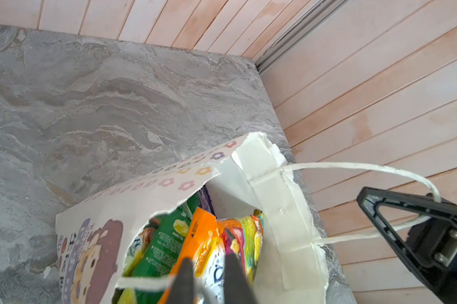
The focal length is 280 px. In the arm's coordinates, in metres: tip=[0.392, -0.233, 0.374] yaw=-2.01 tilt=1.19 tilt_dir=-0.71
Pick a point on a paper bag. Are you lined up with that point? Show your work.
Paper bag: at (99, 225)
Spot straight below the gripper: (94, 303)
Offset right in the picture ≈ 0.001 m
Offset up in the picture ≈ 0.055 m
Picture right, in the arm's axes = (cos(yaw), sin(yaw)) = (cos(-2.01), sin(-2.01)) = (-0.425, -0.905)
Picture up, in the arm's axes = (-sin(yaw), cos(yaw)) = (0.905, -0.425)
Move = offset right × picture right + offset up × picture up = 0.001 × (-0.425, -0.905) + 0.055 × (0.905, -0.425) = (0.049, -0.024) m
Goal = tip + move = (0.392, -0.233) + (0.049, -0.024) = (0.441, -0.257) m
Distance to move = √(0.049² + (-0.024)²) = 0.055 m
Lined up (within 0.02 m)? 0.055 ≥ 0.02, so no
